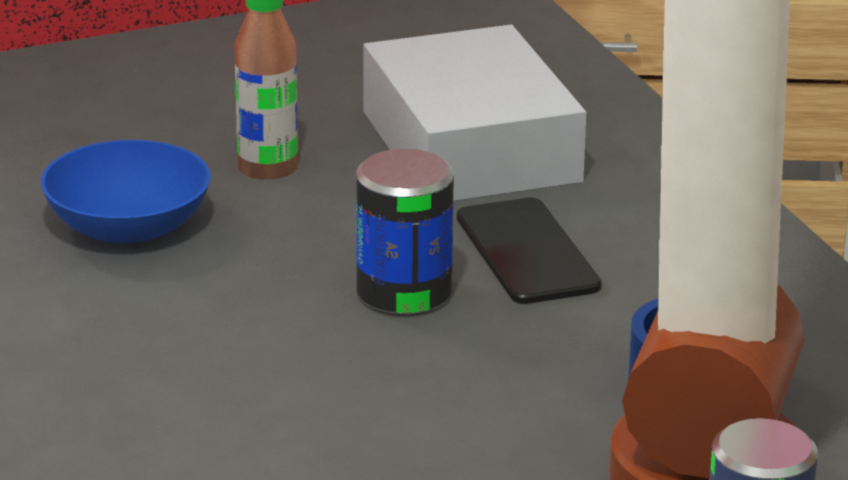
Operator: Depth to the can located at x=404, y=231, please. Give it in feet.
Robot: about 6.7ft
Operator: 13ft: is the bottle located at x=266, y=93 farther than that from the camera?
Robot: no
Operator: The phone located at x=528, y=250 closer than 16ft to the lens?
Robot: yes
